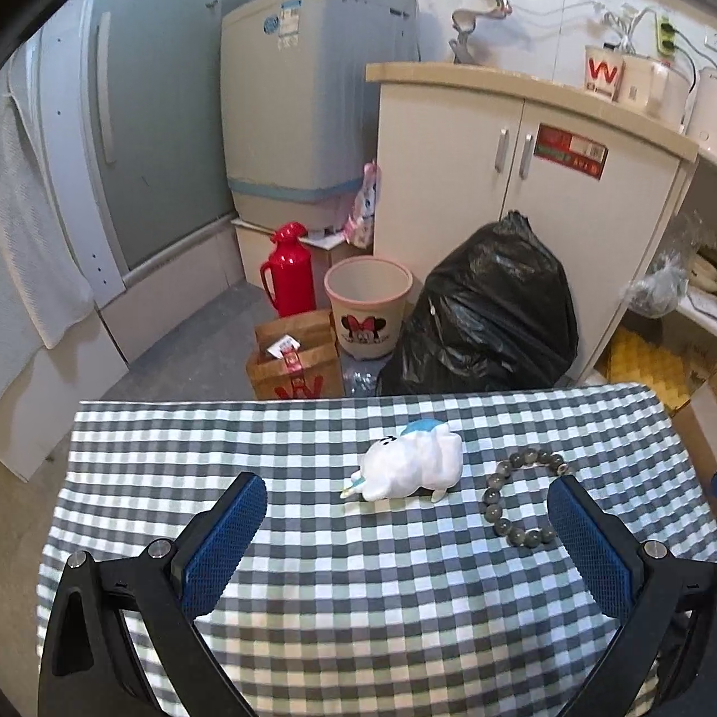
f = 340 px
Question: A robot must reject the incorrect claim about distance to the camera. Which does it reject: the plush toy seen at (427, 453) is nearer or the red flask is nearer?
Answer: The red flask is nearer

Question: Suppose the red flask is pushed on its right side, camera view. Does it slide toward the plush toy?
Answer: No

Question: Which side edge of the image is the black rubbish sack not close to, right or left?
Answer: Left

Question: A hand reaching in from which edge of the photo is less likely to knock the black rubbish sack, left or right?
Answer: Left

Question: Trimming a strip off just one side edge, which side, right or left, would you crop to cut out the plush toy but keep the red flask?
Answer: Right

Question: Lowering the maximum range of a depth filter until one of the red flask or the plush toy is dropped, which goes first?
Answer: The red flask

